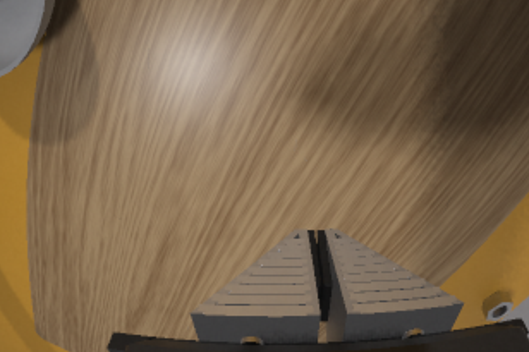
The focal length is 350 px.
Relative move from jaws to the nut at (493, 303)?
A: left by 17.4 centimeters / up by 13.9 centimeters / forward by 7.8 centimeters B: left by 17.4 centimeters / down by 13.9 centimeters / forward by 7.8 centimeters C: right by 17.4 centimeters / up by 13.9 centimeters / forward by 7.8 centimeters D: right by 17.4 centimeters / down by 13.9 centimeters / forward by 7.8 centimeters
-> D
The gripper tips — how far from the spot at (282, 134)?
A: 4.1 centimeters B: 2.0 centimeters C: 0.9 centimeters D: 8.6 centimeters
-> D
